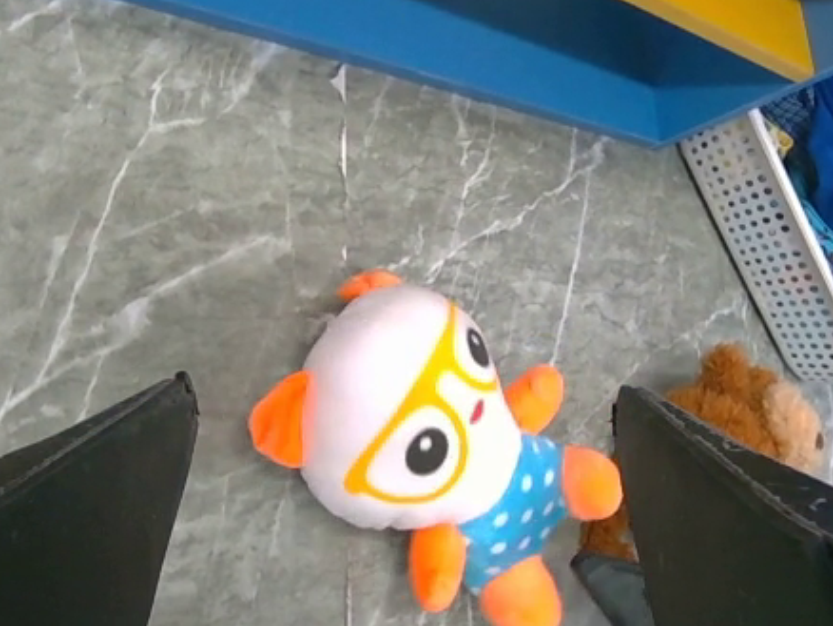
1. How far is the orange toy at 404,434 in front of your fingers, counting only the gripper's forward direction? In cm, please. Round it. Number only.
8
